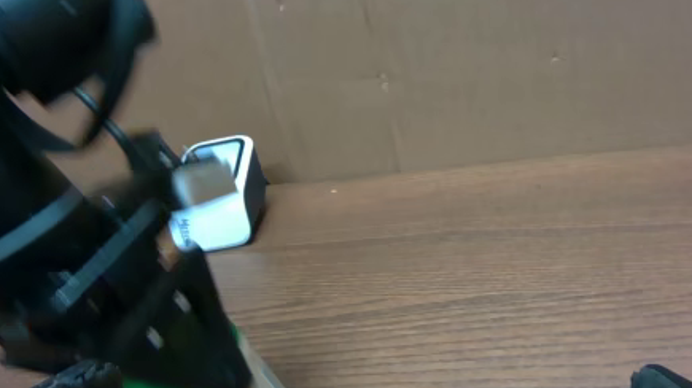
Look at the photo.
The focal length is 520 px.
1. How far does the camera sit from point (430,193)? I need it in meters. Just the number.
0.588
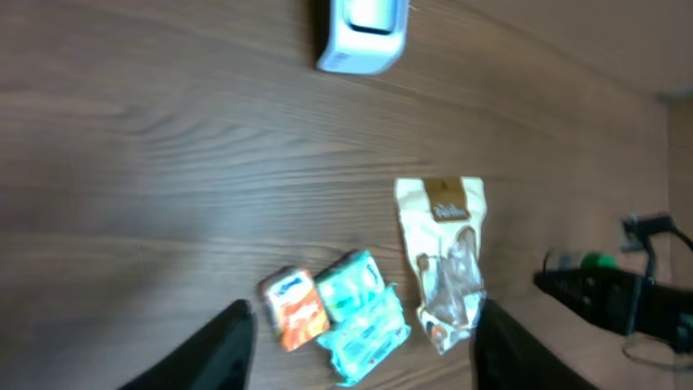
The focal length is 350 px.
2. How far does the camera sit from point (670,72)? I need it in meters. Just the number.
0.910
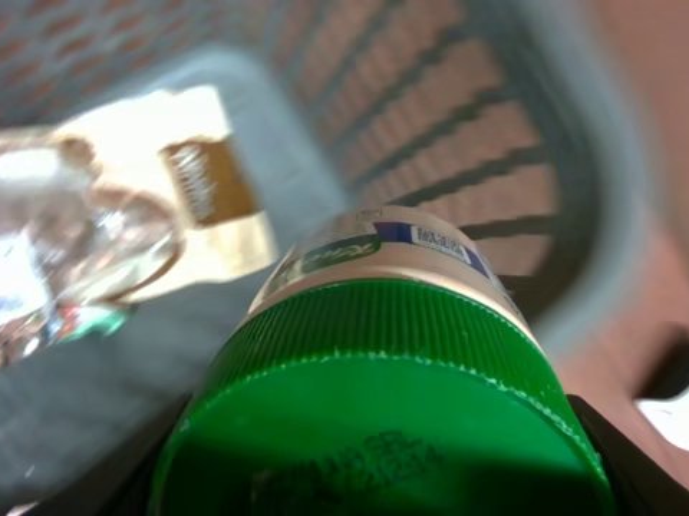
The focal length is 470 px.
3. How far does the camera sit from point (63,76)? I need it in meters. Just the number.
0.320
